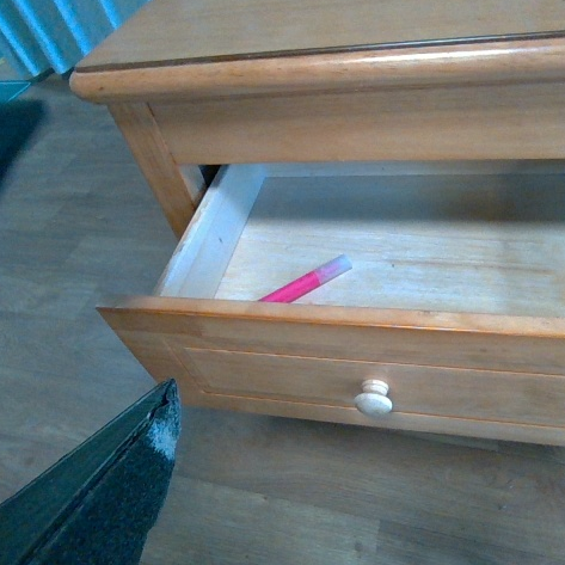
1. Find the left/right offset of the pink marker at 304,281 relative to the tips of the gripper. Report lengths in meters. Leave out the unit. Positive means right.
-0.029
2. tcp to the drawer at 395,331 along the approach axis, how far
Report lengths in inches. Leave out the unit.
5.8
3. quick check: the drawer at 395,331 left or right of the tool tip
right
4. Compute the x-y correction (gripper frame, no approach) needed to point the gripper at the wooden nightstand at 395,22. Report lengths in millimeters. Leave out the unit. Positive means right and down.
39, -63
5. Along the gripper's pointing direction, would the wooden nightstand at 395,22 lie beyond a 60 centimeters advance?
no
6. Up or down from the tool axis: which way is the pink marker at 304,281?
down
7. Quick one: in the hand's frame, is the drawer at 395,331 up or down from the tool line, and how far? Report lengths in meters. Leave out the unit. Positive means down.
0.091
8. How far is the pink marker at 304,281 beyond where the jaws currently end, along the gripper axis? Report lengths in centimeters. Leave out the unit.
30.1
